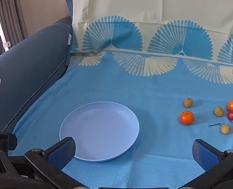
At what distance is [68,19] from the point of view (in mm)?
825

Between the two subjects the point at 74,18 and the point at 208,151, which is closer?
the point at 208,151

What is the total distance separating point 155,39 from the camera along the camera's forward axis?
667 millimetres

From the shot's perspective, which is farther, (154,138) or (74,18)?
(74,18)

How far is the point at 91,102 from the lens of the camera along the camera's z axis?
547 mm

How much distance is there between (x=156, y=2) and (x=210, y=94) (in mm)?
386

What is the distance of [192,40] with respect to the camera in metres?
0.62

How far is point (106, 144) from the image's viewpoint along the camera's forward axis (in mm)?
405

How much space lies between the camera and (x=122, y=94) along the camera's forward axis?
56.4 centimetres

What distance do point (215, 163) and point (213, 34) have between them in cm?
64.2

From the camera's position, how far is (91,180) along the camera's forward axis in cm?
33.5

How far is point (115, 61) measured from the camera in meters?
0.72

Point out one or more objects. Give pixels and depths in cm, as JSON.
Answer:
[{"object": "backrest", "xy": [184, 8], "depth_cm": 56.9}, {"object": "empty pale blue plate", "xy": [99, 131], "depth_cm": 44.0}]

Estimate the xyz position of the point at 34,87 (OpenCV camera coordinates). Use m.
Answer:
(-0.263, -0.023, 0.529)

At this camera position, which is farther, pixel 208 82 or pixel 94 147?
pixel 208 82

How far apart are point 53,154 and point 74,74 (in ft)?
2.05

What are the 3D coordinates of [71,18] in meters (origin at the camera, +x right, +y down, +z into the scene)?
(-0.241, -0.387, 0.843)

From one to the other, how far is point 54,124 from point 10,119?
13.1 centimetres
